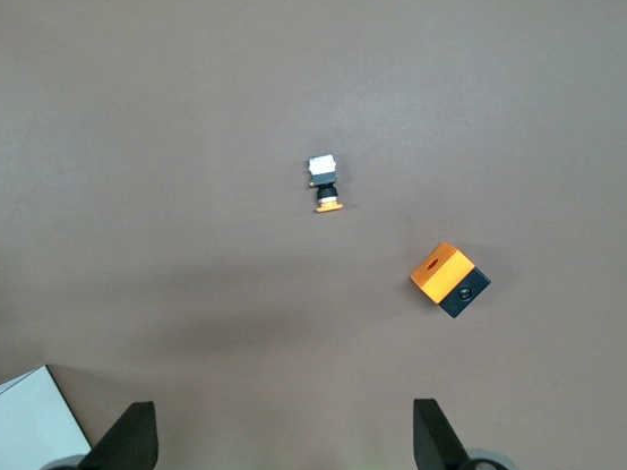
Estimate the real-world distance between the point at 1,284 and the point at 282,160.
47.2 cm

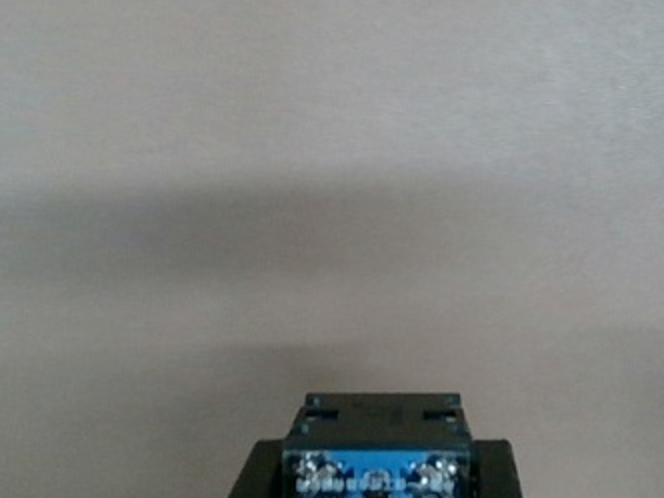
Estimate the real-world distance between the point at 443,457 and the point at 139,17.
17.1 cm

